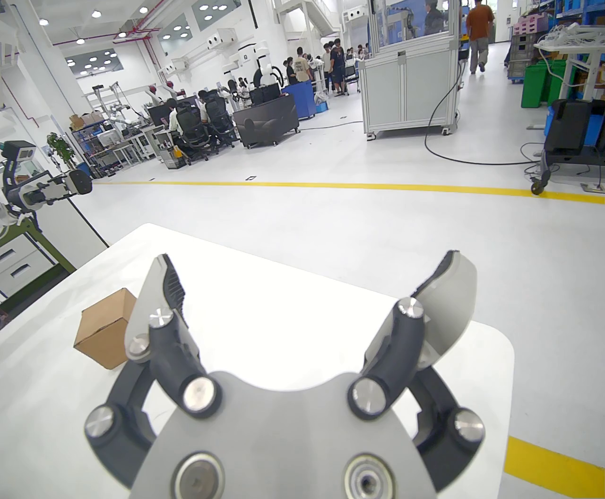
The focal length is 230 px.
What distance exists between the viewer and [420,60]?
2.006m

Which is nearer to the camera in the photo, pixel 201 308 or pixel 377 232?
pixel 201 308

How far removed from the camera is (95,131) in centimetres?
406.5

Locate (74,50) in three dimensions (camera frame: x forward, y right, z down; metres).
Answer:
(4.546, -5.288, -4.374)

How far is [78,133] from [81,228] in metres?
4.314

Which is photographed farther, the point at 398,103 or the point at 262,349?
the point at 398,103

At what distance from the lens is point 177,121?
306.7cm

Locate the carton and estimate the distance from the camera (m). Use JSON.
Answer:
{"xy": [106, 333], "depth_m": 0.320}

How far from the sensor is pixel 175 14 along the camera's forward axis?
528.2cm

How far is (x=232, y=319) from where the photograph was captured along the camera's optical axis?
0.374 meters

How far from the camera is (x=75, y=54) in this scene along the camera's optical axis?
458.4cm

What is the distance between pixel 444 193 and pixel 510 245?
24.12 inches

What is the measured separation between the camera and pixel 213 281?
0.458 meters

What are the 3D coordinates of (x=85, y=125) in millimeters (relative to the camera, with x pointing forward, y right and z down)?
(3907, -4057, -2108)

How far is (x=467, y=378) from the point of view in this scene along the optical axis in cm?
22.5

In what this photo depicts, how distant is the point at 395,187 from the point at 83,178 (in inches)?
71.12

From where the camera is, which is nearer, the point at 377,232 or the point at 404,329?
the point at 404,329

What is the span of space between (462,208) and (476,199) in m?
0.149
